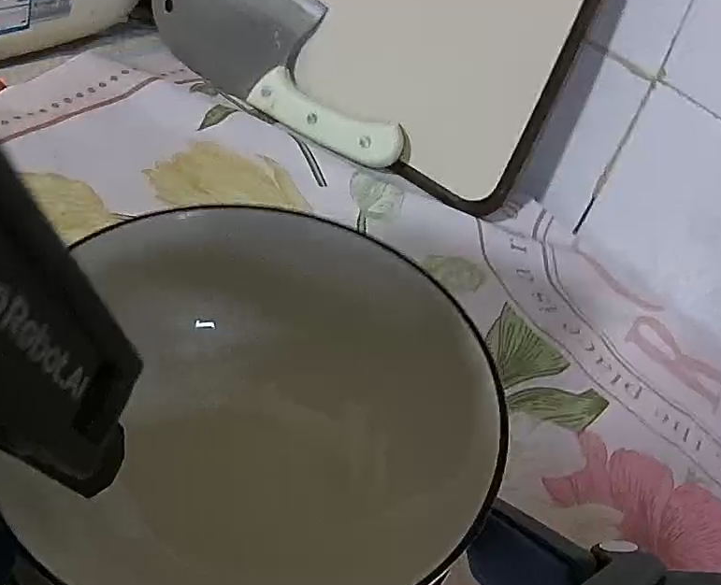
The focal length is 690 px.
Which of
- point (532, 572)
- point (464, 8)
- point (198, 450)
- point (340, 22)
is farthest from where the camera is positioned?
point (340, 22)

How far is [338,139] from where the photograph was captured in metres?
0.43

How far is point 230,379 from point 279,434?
0.71 inches

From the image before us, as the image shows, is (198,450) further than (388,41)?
No

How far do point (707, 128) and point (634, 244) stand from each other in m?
0.09

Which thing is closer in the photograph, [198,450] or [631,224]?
[198,450]

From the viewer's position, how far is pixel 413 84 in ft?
1.38

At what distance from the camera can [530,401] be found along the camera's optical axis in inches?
12.59

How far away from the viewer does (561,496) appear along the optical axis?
28.0 cm

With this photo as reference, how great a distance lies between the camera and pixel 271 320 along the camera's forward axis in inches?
6.67

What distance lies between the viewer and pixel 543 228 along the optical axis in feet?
1.47

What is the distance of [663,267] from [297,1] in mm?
296

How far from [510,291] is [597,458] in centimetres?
11.1

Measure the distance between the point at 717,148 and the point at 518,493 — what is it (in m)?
0.26

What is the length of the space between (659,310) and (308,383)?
1.092 feet

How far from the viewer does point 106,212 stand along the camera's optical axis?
0.33 meters

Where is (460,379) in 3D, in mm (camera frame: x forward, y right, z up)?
(146, 21, -18)

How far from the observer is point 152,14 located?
51.8cm

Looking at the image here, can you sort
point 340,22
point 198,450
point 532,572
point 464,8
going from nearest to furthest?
point 532,572
point 198,450
point 464,8
point 340,22

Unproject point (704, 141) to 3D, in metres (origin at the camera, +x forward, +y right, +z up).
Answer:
(0.385, 0.214, 0.094)

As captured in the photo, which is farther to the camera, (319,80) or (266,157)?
(319,80)

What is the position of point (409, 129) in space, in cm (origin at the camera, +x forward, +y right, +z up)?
(43.2, 3.2, 10.2)

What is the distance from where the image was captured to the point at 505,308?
368mm
